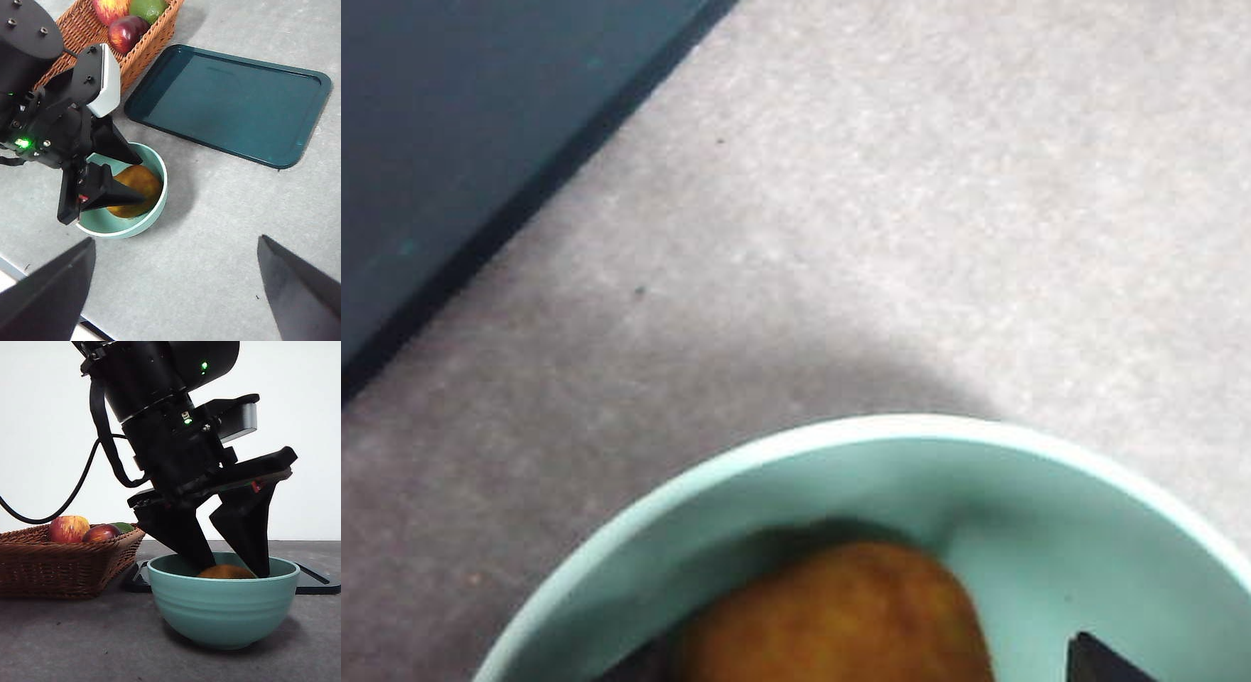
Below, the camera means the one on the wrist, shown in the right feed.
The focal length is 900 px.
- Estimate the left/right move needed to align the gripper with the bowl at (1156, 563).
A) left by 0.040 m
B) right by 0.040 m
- B) right by 0.040 m
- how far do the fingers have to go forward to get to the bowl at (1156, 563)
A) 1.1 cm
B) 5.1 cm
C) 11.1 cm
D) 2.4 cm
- A) 1.1 cm
